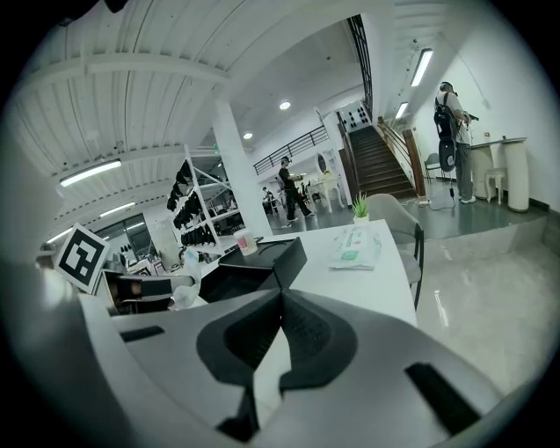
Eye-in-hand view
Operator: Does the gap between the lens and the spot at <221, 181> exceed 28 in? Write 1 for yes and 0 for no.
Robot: 1
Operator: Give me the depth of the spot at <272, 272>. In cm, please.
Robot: About 27.1 cm.
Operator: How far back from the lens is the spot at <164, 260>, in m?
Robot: About 3.940 m.
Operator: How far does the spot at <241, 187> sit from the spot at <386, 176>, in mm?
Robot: About 3423 mm.
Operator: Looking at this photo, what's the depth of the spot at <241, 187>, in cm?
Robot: About 170.7 cm.
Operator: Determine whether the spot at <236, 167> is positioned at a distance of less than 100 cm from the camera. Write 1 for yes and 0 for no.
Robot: 0
